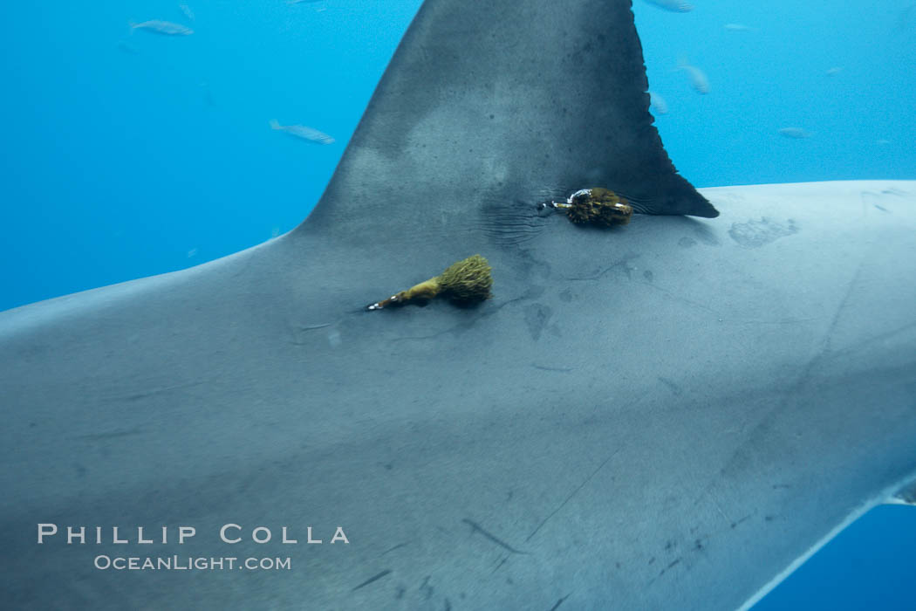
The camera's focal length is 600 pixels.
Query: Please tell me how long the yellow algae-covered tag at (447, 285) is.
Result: 0.190 metres
